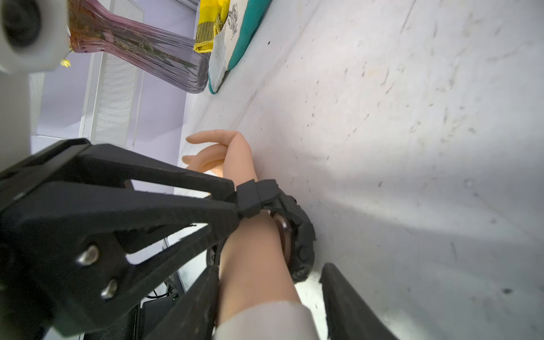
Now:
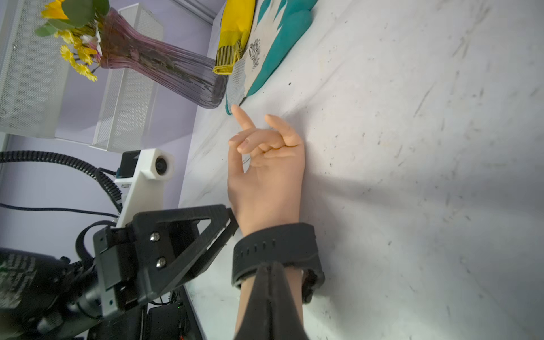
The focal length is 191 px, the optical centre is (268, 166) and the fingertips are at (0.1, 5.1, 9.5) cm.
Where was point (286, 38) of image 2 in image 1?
out of view
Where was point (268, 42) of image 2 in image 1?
[244, 2]
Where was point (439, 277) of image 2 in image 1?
[440, 210]
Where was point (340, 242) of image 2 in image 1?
[325, 197]
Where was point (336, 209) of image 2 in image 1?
[319, 161]
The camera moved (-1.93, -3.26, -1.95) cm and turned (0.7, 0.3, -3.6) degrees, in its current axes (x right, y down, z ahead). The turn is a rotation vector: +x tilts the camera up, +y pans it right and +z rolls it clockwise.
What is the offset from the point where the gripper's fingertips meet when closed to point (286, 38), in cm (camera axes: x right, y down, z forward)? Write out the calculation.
Same point in image 1: out of view, so can't triangulate
Estimated depth ≈ 23.6 cm
Right of the camera ≈ 2.3 cm
Down from the camera ≈ -14.7 cm
From the fingertips = (right, down, depth) − fingertips = (2.3, -14.7, 23.6) − (0.1, 5.1, 9.5) = (2.2, -19.8, 14.1) cm
Between the fingers? no
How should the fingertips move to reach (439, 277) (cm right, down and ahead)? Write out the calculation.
Same point in image 1: (440, 210)
Lens distortion: small, but non-square pixels can throw off triangulation
Estimated depth ≈ 10.4 cm
Right of the camera ≈ 9.4 cm
Down from the camera ≈ 5.7 cm
From the fingertips = (right, down, depth) − fingertips = (9.4, 5.7, 10.4) − (0.1, 5.1, 9.5) = (9.3, 0.6, 0.9) cm
Between the fingers? no
